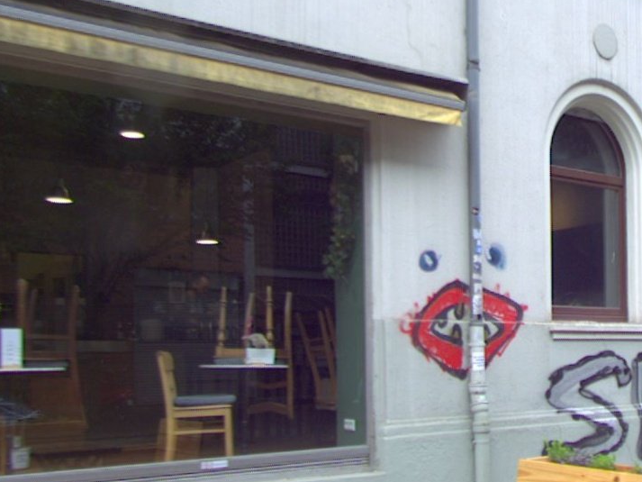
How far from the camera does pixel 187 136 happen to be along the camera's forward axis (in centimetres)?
1170

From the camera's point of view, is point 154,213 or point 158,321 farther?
point 154,213

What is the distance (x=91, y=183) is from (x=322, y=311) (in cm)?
569

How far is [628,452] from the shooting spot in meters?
7.47

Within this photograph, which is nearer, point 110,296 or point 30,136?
point 30,136

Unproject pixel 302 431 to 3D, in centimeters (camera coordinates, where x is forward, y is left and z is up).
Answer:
(942, 18, -190)

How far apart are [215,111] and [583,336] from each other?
3.42 m

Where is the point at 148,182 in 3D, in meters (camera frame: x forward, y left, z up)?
(12.68, 2.19, 0.71)

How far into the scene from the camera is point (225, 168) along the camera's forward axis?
453 inches

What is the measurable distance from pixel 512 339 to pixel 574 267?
283 inches

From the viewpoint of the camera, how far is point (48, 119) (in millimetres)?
10939

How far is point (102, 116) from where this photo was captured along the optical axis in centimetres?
1118

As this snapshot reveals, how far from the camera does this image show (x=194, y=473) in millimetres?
5823

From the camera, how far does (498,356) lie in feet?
22.9

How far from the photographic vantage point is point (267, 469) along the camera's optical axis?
6011 mm

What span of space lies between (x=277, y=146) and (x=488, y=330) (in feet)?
17.1

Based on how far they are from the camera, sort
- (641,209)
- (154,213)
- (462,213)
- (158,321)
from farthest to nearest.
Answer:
(154,213), (158,321), (641,209), (462,213)

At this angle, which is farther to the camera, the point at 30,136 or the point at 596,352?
the point at 30,136

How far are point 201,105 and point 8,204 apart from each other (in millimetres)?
6031

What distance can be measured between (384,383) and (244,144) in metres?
4.78

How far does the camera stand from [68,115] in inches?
434

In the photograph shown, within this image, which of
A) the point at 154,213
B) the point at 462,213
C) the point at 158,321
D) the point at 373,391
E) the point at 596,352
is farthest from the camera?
the point at 154,213

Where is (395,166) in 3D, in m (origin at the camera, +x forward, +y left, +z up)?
(6.75, -0.56, 0.54)
